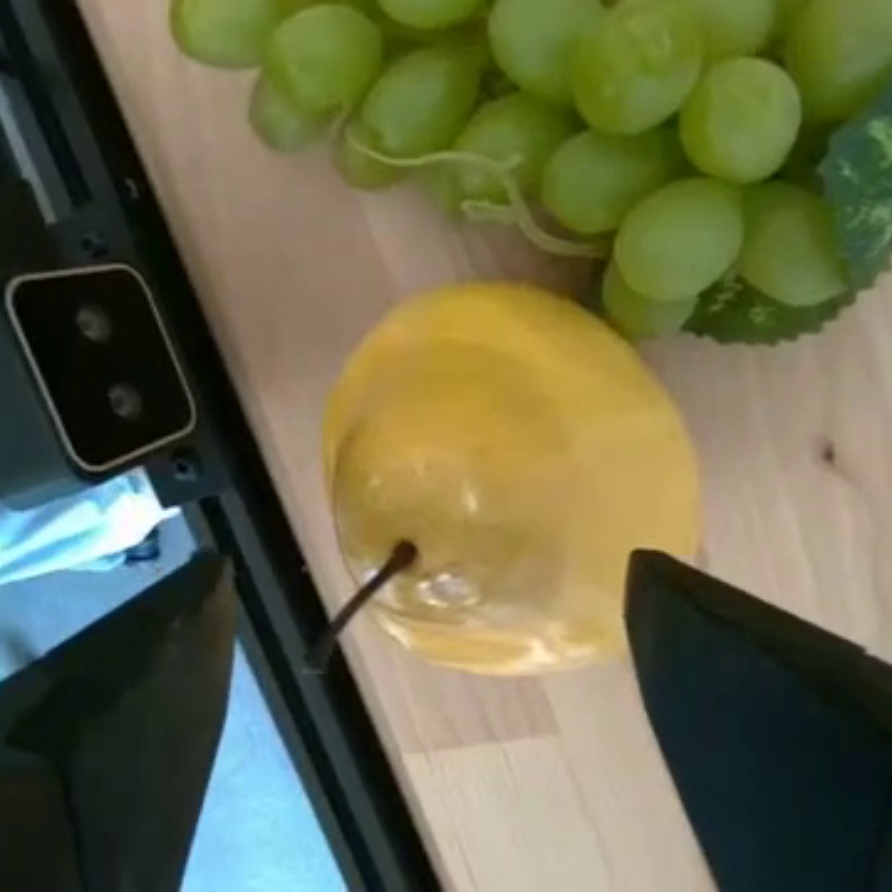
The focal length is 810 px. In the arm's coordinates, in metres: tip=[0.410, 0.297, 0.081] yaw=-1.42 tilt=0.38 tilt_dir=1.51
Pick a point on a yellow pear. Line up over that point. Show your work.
Yellow pear: at (511, 484)
Where the gripper would land: (435, 578)
Error right in the picture ≈ 0.008 m
Error up in the picture ≈ 0.011 m
Picture right, in the arm's axes = (cos(yaw), sin(yaw)) = (cos(-1.42), sin(-1.42)) = (0.150, -0.989)
Picture up, in the arm's axes = (-sin(yaw), cos(yaw)) = (0.989, 0.150)
Move = error right * picture right + error up * picture up = 0.008 * (0.150, -0.989) + 0.011 * (0.989, 0.150) = (0.012, -0.006) m
Target = tip + move = (0.410, 0.297) + (0.012, -0.006) = (0.422, 0.291) m
Distance to move = sqrt(0.012^2 + (-0.006)^2) = 0.013 m
Lined up before the move (within 0.02 m)? 0.013 < 0.02, so yes
